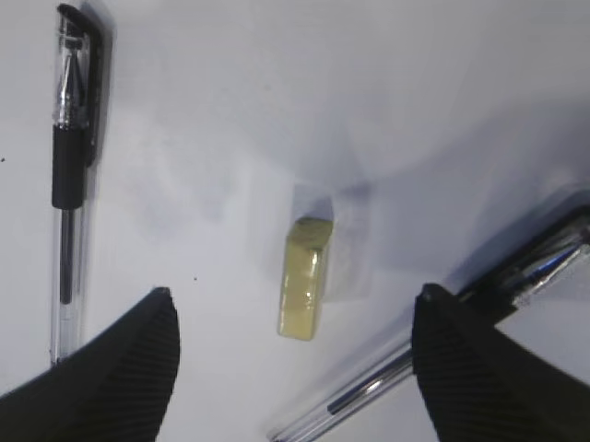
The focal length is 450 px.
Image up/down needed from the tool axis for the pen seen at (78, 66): Up.
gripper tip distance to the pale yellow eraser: 16 millimetres.
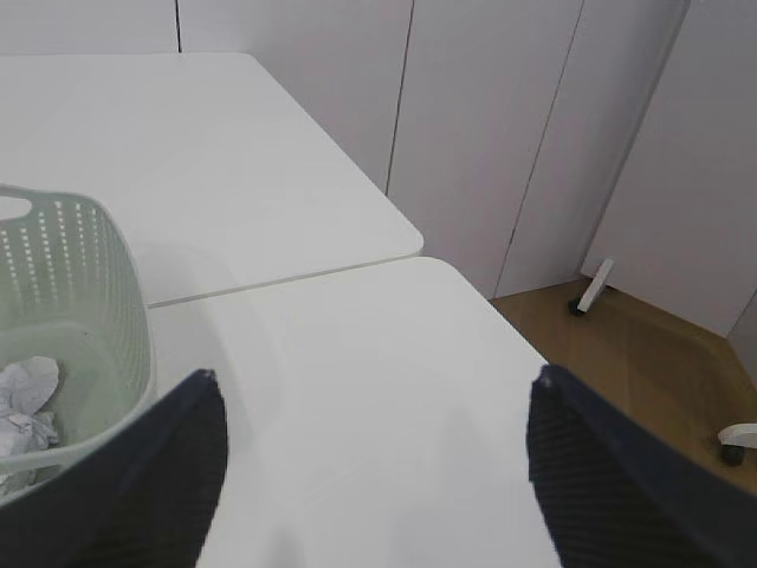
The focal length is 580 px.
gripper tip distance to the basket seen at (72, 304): 345 millimetres.
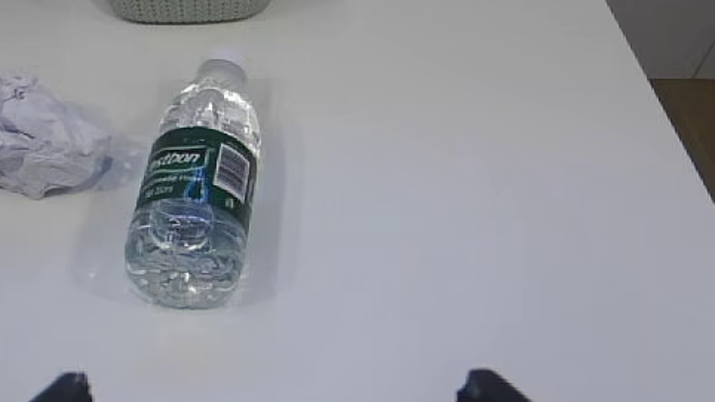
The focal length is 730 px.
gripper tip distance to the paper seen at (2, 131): 355 millimetres.
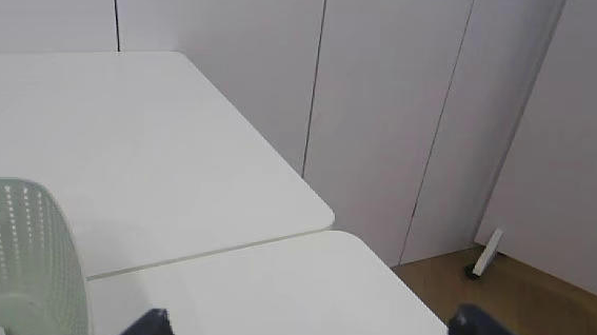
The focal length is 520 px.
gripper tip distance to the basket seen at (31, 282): 348 millimetres.
